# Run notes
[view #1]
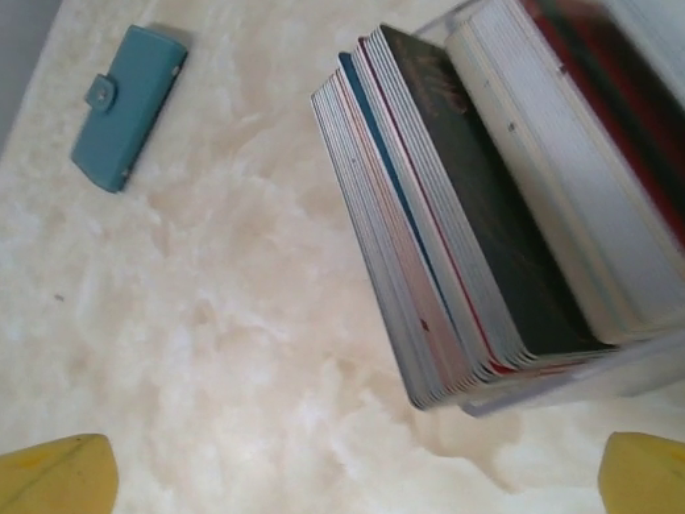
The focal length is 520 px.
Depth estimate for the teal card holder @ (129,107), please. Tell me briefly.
The depth is 0.334 meters.
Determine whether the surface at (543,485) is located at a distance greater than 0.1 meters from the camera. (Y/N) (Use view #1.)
Y
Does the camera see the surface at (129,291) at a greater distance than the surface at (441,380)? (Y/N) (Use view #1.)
Y
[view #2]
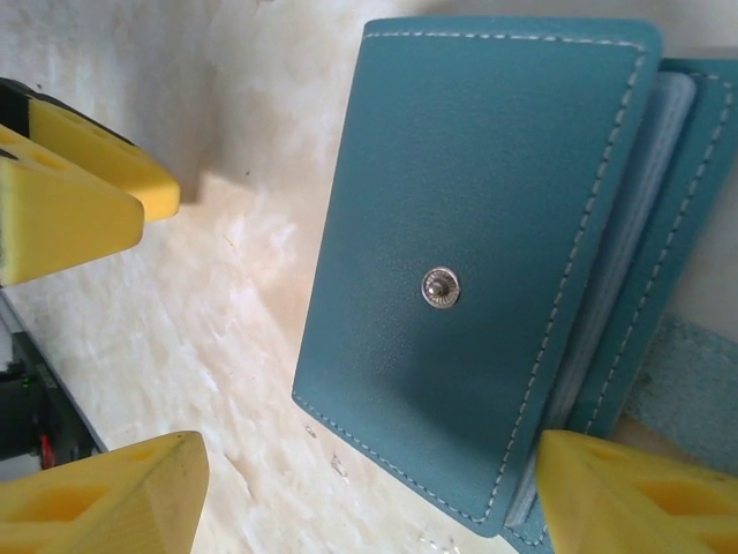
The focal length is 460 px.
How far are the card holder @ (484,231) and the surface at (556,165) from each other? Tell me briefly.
0.017 meters
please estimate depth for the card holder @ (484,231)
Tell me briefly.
About 0.088 meters.
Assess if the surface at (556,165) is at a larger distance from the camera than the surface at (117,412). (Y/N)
N
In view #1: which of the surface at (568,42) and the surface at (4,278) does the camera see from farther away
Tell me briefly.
Probably the surface at (4,278).
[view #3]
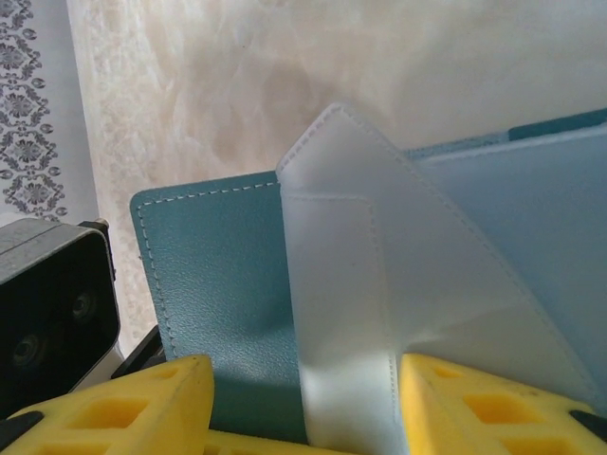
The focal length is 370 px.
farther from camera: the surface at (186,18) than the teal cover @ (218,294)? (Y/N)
Y
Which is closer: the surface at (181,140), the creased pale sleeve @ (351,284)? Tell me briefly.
The creased pale sleeve @ (351,284) is nearer the lens.
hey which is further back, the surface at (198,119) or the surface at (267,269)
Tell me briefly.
The surface at (198,119) is further away.
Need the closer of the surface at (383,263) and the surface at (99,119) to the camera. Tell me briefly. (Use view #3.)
That would be the surface at (383,263).
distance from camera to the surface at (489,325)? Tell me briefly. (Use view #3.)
Estimated at 0.077 meters.
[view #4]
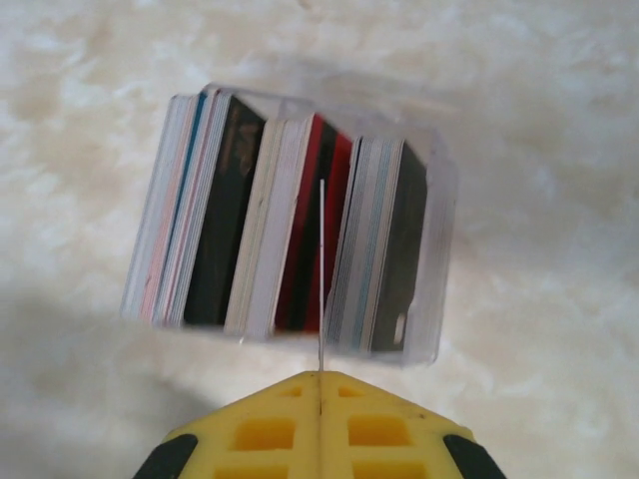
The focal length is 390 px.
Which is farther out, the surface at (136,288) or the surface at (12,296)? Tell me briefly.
The surface at (12,296) is more distant.
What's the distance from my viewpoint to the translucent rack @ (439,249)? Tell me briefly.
The camera is 0.204 meters from the translucent rack @ (439,249).
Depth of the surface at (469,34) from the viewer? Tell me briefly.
Roughly 0.222 meters from the viewpoint.
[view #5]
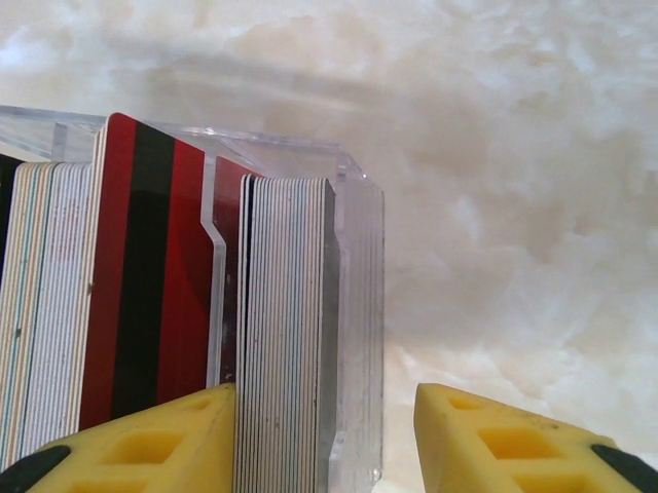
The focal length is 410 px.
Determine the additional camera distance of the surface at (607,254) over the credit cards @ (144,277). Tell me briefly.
Something like 0.065 meters.
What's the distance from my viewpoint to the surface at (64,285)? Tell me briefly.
I'd estimate 0.081 meters.
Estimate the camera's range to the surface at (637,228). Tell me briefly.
Roughly 0.154 meters from the viewpoint.
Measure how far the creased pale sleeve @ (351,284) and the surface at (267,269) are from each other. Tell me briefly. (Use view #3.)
About 0.022 meters.
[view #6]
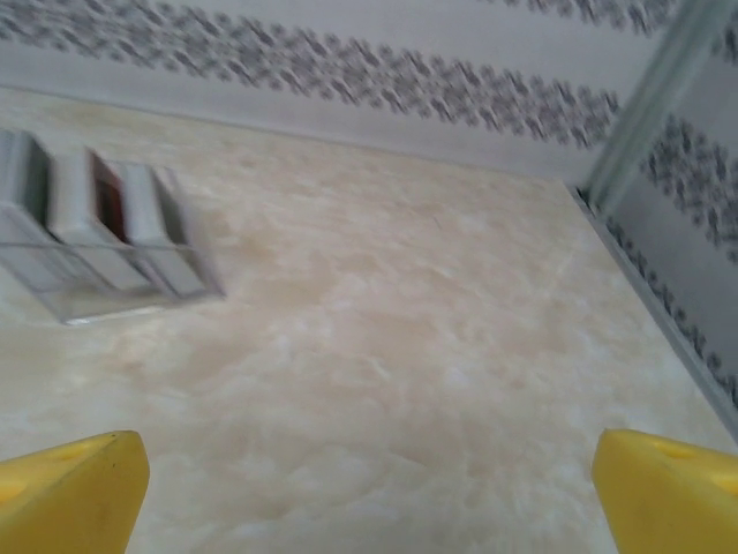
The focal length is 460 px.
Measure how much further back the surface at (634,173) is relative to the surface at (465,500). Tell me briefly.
It's 0.319 meters farther away.
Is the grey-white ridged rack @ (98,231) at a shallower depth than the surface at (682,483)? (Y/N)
N
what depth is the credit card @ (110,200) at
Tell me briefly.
Roughly 0.282 meters.
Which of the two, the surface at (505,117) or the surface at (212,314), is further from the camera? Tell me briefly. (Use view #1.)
Looks like the surface at (212,314).
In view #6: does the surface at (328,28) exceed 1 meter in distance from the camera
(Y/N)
N
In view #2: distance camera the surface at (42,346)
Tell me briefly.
Approximately 0.401 meters.
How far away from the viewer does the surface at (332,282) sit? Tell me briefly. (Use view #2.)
About 0.118 meters.
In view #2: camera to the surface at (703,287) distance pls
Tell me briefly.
I'd estimate 0.080 meters.
